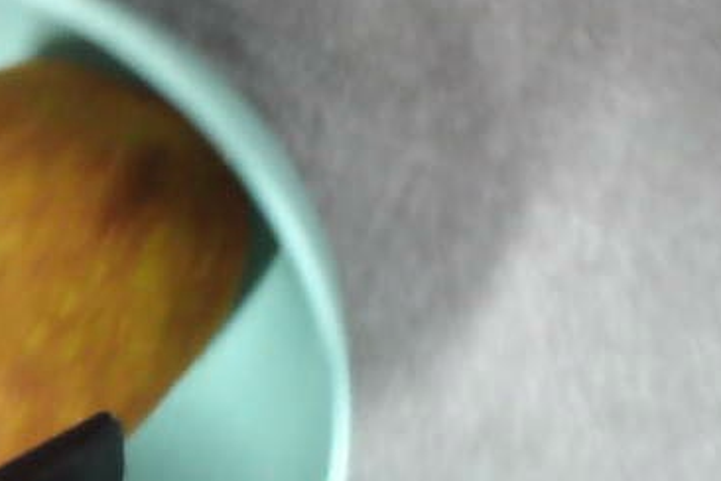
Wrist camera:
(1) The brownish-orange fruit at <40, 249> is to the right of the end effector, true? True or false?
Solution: False.
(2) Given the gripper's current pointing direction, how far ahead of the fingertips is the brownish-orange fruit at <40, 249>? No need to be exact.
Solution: Around 0.01 m forward.
